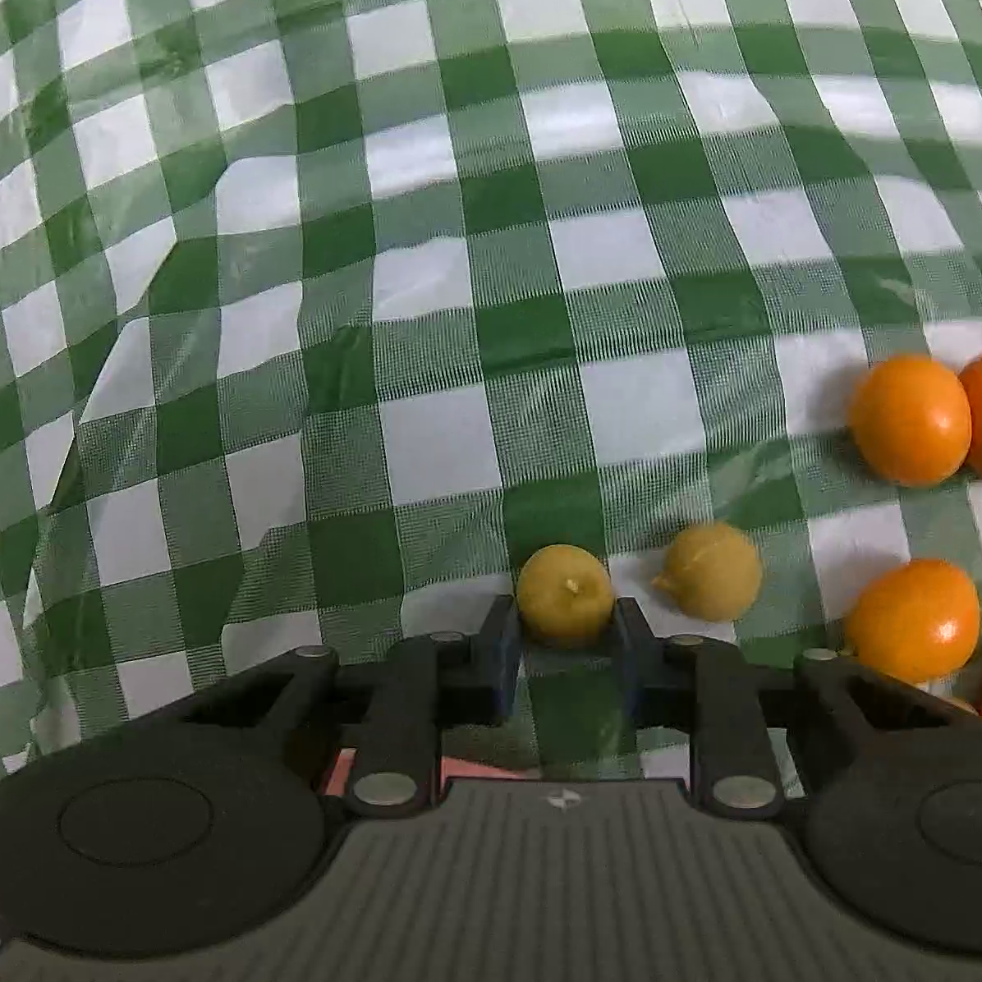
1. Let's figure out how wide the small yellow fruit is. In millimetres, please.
~23 mm.
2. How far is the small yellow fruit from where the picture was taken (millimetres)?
~141 mm.
